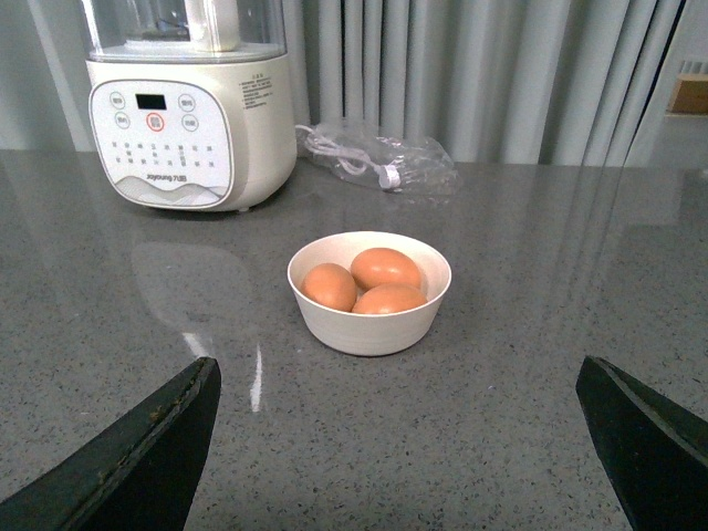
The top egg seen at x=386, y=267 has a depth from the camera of 0.341 metres.
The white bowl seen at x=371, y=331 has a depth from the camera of 0.284 metres.
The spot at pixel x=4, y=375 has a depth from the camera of 0.291 metres.
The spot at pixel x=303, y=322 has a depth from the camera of 0.342 metres.
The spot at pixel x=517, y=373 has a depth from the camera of 0.298 metres.
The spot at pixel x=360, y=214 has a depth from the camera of 0.524 metres.
